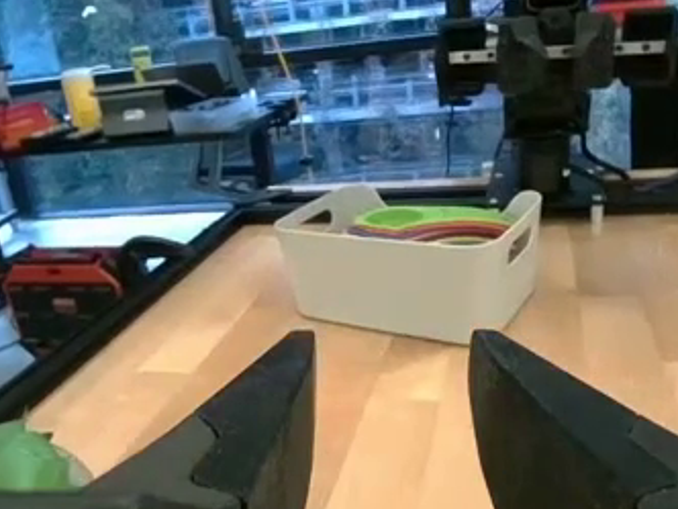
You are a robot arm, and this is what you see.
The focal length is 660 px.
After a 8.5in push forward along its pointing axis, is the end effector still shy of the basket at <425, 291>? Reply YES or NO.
YES
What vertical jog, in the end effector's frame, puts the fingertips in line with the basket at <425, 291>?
down 5.7in
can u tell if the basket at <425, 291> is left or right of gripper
right
